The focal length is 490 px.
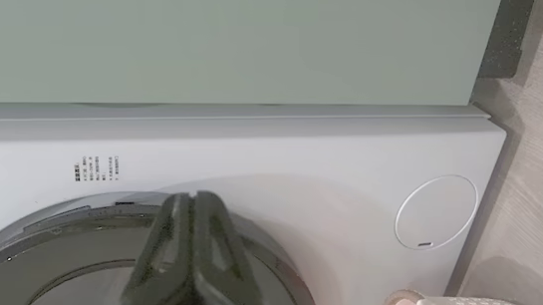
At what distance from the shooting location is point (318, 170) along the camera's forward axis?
60.1 centimetres

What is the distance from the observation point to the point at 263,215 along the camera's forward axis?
0.61 m

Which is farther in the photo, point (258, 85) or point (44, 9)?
point (258, 85)

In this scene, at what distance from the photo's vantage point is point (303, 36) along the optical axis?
53.7cm

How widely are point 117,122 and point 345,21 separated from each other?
268 mm

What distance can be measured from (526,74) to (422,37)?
186 mm

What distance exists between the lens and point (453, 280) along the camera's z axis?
766 mm

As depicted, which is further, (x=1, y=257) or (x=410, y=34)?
(x=410, y=34)

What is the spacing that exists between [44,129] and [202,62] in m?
0.18

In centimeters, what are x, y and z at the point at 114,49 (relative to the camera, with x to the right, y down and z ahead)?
(-16.0, -10.5, 48.5)

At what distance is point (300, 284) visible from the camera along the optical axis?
0.61 m

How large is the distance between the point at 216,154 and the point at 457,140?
30.2cm

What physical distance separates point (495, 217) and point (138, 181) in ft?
1.62

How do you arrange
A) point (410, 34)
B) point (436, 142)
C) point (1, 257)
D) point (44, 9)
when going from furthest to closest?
point (436, 142) > point (410, 34) > point (1, 257) > point (44, 9)

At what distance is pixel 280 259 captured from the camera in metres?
0.59

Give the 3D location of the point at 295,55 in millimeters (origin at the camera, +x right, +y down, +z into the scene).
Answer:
(25, -104, 543)

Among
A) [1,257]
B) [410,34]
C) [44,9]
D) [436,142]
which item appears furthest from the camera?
[436,142]

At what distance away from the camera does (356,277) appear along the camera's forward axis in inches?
27.41

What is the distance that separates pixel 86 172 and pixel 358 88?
322mm

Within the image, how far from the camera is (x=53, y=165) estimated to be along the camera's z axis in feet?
1.65

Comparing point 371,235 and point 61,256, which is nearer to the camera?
point 61,256

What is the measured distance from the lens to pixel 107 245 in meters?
0.54

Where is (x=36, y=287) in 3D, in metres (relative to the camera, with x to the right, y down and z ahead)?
(-0.280, 0.163, 0.544)
